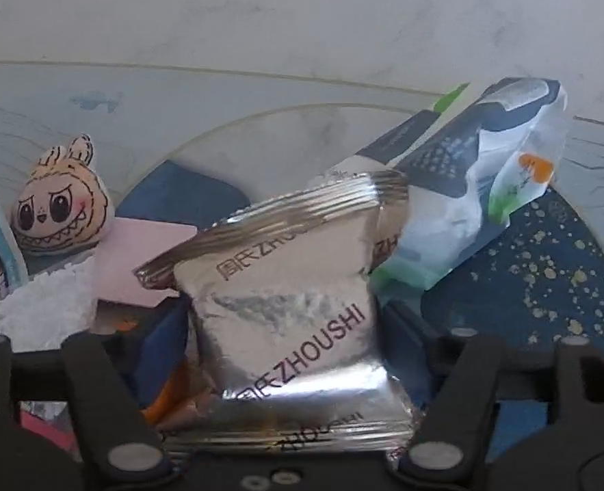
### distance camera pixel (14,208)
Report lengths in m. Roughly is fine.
roughly 0.20 m

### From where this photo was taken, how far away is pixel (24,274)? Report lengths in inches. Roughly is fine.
roughly 8 in

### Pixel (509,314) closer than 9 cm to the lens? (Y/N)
N

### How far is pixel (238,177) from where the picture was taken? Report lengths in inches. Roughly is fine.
roughly 10 in

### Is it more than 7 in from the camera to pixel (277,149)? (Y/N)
Y

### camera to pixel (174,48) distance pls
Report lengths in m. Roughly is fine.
roughly 0.32 m

